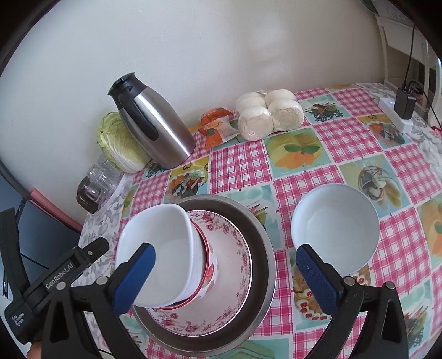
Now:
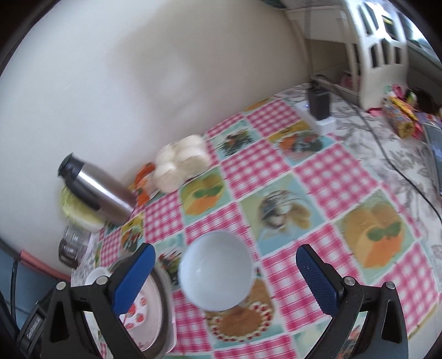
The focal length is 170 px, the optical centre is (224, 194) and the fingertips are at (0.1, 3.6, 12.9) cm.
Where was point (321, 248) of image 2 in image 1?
[408, 227]
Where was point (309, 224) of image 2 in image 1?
[399, 203]
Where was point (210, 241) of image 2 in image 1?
[331, 193]
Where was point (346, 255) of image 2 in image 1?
[422, 238]
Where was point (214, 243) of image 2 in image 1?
[335, 197]
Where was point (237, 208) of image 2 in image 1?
[337, 171]
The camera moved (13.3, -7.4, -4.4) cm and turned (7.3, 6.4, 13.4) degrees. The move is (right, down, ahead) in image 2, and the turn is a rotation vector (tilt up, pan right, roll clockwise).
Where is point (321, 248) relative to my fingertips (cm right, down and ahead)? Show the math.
In image 1: (408, 227)
Lens distortion: too large to triangulate
Depth ~ 21.0 cm
Right of the camera ~ 14.2 cm
Down from the camera ~ 7.8 cm
Offset = (right, down, depth) - fingertips = (14.2, 7.8, 21.0) - (0.1, 3.6, 12.9) = (14.1, 4.2, 8.1) cm
If I closed now, would that point be between the fingertips? no
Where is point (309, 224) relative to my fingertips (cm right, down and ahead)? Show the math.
In image 1: (399, 203)
Lens distortion: too large to triangulate
Depth ~ 23.8 cm
Right of the camera ~ 13.2 cm
Down from the camera ~ 4.6 cm
Offset = (right, down, depth) - fingertips = (13.2, 4.6, 23.8) - (0.1, 3.6, 12.9) = (13.1, 1.0, 10.9) cm
If I closed now, would that point be between the fingertips? no
